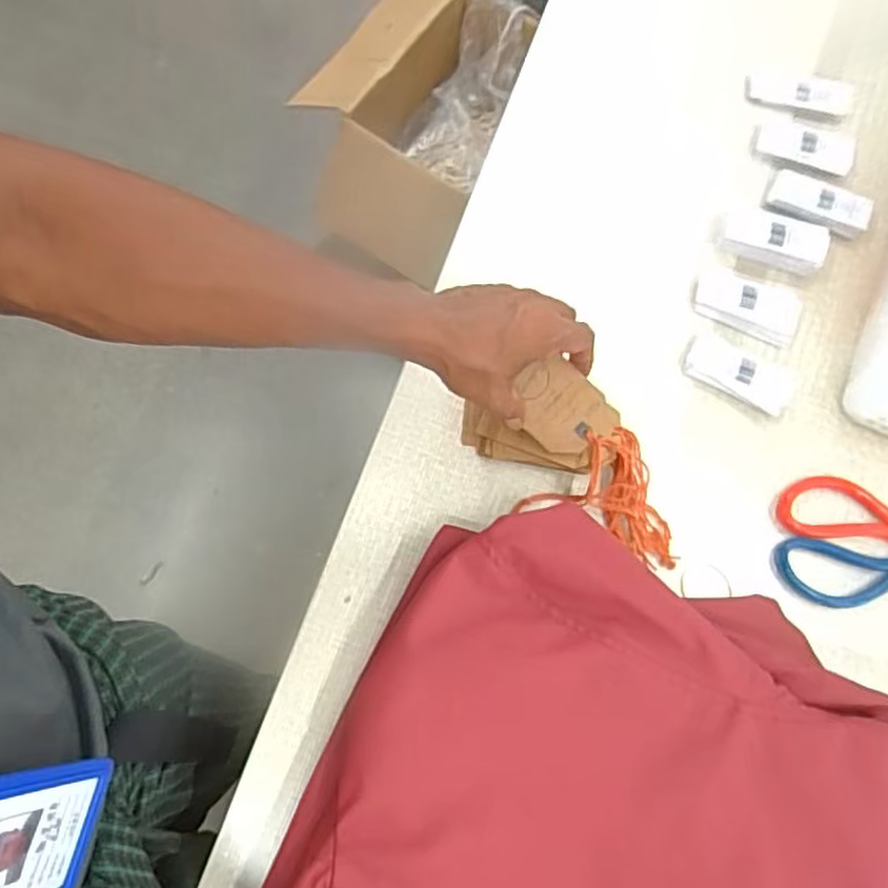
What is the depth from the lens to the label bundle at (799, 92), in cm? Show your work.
Opposite edges: (744, 85), (854, 101)
True size across the view: about 10.3 cm
Size in the image = sqrt((854 - 744)^2 + (101 - 85)^2) = 111 px
Focal length: about 660 px
Distance = focal length * true size / size in the image = 660 * 10.3 / 111 = 61.2 cm
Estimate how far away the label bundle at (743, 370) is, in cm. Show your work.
Opposite edges: (686, 350), (789, 402)
True size across the view: about 9.7 cm
Size in the image = sqrt((789 - 686)^2 + (402 - 350)^2) = 115 px
Distance = focal length * true size / size in the image = 660 * 9.7 / 115 = 55.7 cm
